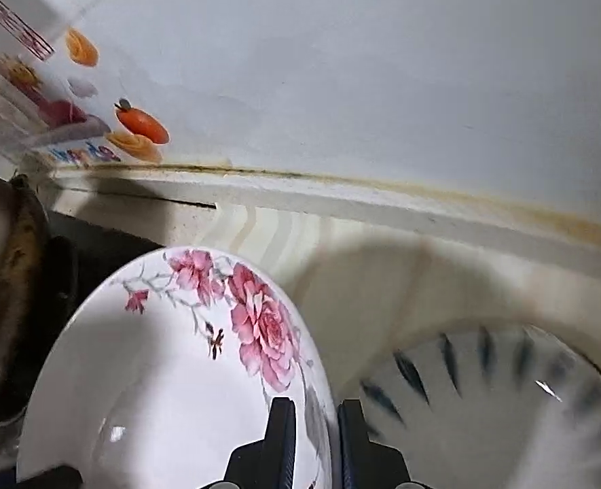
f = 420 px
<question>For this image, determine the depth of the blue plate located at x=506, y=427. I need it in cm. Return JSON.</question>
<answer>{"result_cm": 19.1}</answer>
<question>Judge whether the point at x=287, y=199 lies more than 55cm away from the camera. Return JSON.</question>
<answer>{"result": false}</answer>
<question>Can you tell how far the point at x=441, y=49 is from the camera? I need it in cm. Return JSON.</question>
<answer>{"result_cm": 16.1}</answer>
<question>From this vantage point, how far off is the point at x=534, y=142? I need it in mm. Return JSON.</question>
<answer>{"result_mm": 178}</answer>
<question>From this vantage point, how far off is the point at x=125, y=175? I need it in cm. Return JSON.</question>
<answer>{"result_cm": 47.5}</answer>
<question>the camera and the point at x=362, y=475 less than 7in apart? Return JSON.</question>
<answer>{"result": true}</answer>
